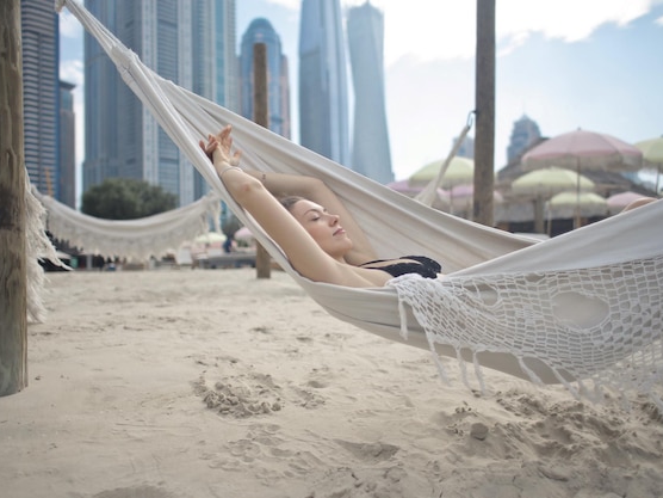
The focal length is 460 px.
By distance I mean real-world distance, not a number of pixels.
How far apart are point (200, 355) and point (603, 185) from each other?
1248 cm

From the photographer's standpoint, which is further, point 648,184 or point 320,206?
point 648,184

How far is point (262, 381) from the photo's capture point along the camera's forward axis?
173 cm

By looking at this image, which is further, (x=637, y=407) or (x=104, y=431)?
(x=637, y=407)

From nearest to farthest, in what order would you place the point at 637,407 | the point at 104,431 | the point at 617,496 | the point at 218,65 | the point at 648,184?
the point at 617,496, the point at 104,431, the point at 637,407, the point at 218,65, the point at 648,184

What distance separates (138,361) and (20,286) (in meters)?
0.56

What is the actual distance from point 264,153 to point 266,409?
106cm

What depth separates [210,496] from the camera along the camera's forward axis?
1.00 m

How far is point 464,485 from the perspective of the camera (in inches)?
42.6

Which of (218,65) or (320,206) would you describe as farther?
(218,65)

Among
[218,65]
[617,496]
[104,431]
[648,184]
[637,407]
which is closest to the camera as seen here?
[617,496]

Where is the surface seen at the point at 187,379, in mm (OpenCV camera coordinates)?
(-544, 492, 1729)

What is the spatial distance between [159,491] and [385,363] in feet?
3.92

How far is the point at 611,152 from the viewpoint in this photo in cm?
603

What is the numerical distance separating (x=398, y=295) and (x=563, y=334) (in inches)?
15.2

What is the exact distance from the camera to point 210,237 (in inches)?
569

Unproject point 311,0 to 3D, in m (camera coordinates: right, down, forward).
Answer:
(-1.58, -19.77, 36.61)

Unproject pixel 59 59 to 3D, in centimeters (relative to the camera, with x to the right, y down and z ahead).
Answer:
(-274, -191, 458)

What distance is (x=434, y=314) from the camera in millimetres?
1078

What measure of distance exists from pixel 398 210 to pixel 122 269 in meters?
10.0

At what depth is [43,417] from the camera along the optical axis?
1.36 meters

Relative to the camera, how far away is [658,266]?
3.38 feet

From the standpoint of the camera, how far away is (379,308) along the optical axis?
45.3 inches
